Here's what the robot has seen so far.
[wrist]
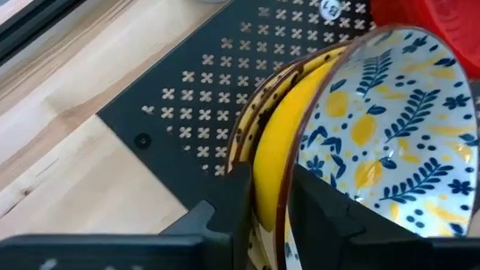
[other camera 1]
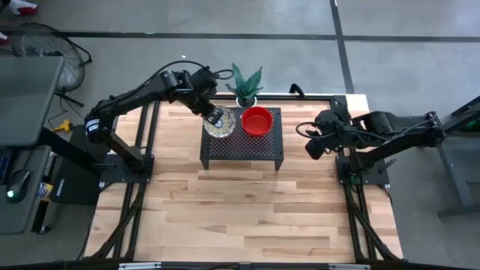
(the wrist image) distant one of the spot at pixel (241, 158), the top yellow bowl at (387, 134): The top yellow bowl at (387, 134).
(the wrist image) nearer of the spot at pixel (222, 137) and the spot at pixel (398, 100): The spot at pixel (398, 100).
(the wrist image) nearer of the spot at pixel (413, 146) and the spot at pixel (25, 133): The spot at pixel (413, 146).
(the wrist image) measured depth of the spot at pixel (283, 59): 7.5 inches.
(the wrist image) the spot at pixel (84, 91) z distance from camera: 12.2 inches.
